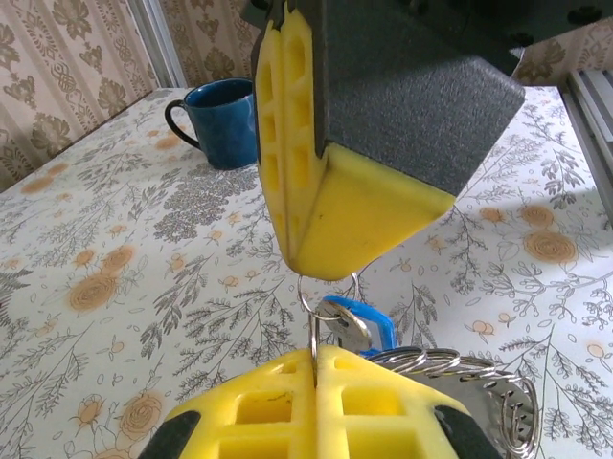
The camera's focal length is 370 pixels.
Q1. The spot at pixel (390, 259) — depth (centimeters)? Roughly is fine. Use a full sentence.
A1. Measured from the camera, the spot at pixel (390, 259) is 32 centimeters away.

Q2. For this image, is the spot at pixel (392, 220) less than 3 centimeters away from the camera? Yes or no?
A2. no

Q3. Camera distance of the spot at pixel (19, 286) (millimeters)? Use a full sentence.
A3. In camera coordinates, the spot at pixel (19, 286) has a depth of 353 millimeters.

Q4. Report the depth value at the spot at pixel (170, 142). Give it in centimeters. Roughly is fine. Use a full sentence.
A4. The spot at pixel (170, 142) sits 55 centimeters from the camera.

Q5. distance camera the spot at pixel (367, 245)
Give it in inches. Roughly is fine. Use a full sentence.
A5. The spot at pixel (367, 245) is at a depth of 4 inches.

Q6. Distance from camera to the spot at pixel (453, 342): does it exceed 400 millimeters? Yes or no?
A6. no

